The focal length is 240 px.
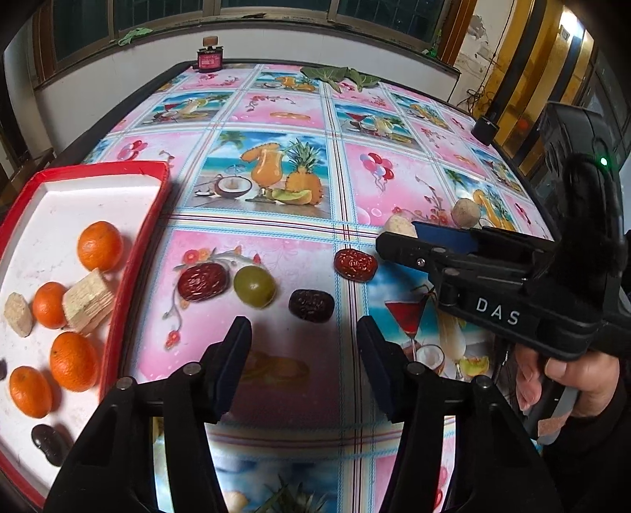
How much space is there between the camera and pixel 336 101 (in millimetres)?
347

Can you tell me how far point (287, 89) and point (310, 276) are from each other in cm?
36.3

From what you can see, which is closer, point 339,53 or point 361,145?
point 361,145

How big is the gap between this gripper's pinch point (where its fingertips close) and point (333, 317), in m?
0.03

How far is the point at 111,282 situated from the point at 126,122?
29.8cm

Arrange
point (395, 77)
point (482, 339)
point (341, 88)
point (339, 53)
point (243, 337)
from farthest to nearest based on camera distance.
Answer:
point (395, 77)
point (339, 53)
point (341, 88)
point (482, 339)
point (243, 337)

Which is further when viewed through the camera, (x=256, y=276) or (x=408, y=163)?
(x=408, y=163)

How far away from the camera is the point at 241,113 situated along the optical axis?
0.916 feet

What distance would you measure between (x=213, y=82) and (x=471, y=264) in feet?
1.64

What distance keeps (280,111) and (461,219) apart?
27.0cm

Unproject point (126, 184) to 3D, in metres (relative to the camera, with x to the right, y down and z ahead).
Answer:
(-0.165, -0.069, 0.176)

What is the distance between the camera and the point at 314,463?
3.93 inches

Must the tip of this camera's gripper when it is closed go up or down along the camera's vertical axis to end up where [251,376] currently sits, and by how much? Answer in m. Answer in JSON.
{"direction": "down", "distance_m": 0.032}

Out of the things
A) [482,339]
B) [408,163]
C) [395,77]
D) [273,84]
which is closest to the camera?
[482,339]

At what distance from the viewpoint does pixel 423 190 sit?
0.795 feet

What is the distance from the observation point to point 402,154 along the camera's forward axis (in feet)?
0.90

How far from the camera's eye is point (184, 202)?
0.609 ft

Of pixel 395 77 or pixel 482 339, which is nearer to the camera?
pixel 482 339

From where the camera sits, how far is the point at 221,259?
16.3 cm

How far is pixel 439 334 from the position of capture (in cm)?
15.4

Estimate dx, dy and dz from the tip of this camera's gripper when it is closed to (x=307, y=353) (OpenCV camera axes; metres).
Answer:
(0.003, 0.022, 0.006)

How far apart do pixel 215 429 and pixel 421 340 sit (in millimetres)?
144

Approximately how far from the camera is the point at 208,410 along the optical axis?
0.201 ft

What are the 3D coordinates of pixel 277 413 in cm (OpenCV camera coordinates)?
(-1.4, 8.6, 11.5)

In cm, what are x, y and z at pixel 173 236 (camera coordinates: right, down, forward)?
(-9.9, -1.7, 16.6)

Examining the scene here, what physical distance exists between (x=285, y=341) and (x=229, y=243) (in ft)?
0.26

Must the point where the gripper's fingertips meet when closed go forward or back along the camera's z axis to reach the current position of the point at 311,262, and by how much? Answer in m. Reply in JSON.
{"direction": "forward", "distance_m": 0.041}
